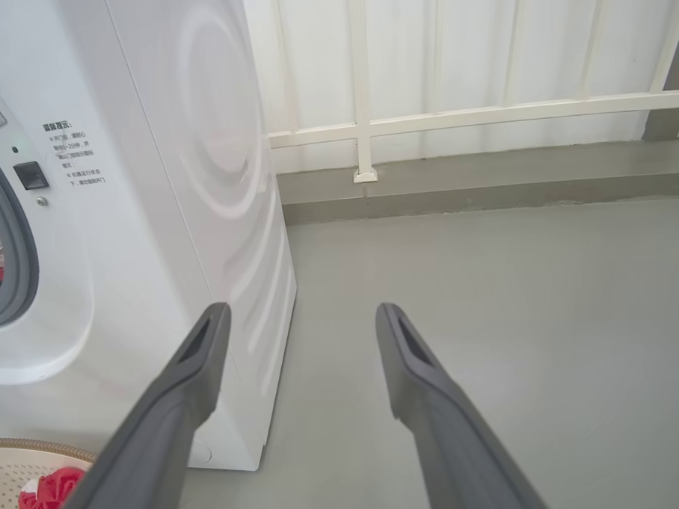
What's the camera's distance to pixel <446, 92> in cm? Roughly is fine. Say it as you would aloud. one hundred eighteen centimetres
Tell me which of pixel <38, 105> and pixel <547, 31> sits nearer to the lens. pixel <38, 105>
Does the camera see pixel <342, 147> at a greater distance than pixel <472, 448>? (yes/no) yes
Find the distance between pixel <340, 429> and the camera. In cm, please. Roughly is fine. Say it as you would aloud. fifty-eight centimetres
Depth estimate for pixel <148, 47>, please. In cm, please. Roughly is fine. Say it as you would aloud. twenty-nine centimetres
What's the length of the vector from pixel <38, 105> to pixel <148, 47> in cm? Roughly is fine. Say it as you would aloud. ten centimetres
